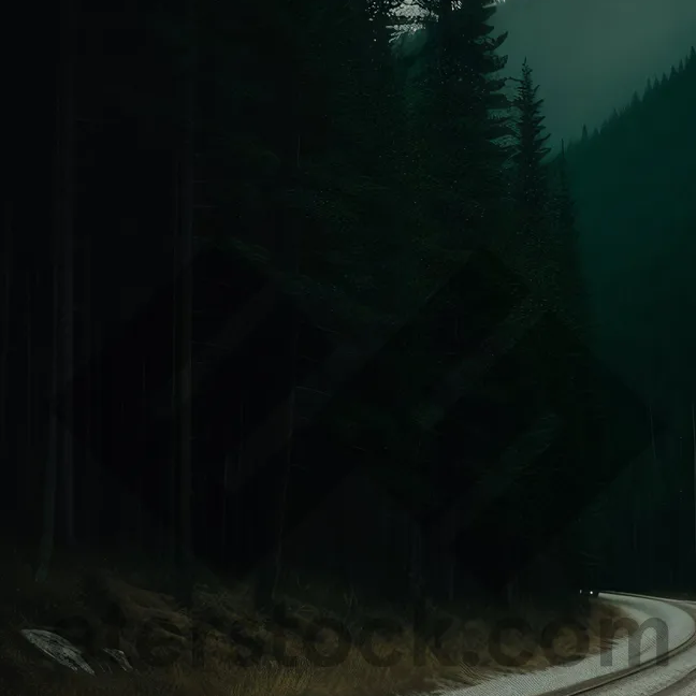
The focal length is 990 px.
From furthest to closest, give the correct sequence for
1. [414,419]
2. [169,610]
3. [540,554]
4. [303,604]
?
[540,554] → [414,419] → [303,604] → [169,610]

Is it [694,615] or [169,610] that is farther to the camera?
[694,615]

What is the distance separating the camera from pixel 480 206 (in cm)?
3268

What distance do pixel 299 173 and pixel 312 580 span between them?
37.9ft

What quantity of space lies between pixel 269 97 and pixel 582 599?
30.1 meters

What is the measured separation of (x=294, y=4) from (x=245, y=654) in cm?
1427

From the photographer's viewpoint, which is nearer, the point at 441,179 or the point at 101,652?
the point at 101,652

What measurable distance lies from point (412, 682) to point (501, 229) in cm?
1769

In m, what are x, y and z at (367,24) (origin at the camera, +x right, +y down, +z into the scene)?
(0.55, -8.92, 28.28)

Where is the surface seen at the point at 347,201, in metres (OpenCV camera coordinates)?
(-0.01, -3.57, 24.67)

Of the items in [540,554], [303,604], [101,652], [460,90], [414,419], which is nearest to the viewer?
[101,652]

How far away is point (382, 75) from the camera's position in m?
29.4

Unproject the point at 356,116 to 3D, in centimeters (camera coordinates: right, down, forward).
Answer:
(20, -565, 2488)

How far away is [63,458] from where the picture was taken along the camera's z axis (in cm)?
2059

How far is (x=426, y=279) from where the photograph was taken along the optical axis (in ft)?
99.4

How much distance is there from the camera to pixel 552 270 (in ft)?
137

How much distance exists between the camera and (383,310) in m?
28.0

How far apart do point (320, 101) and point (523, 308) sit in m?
12.9

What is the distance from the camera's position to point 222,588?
2271 centimetres

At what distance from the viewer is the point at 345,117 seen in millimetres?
24476

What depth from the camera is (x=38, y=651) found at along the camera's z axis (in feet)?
47.9

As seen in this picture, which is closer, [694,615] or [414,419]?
[414,419]

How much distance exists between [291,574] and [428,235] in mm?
10709
